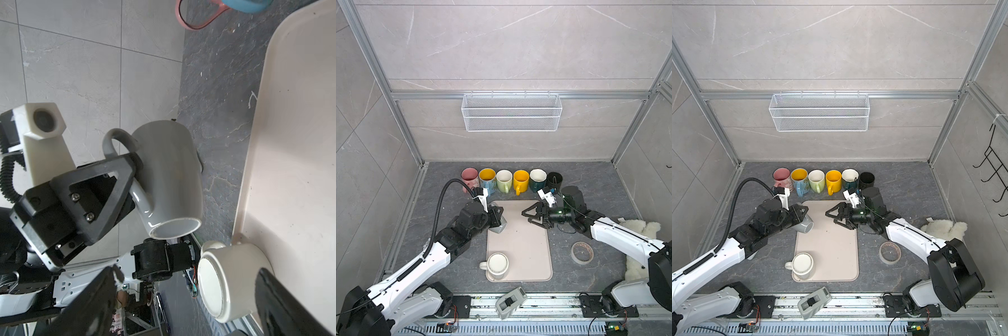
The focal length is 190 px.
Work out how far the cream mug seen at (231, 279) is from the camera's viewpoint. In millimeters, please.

about 228 mm

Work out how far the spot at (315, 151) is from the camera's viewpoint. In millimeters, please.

about 190 mm

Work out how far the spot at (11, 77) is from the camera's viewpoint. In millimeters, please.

about 551 mm

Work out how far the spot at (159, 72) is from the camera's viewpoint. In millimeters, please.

about 647 mm

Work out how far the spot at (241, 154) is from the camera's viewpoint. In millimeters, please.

about 313 mm

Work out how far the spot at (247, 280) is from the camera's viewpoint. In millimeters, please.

about 231 mm

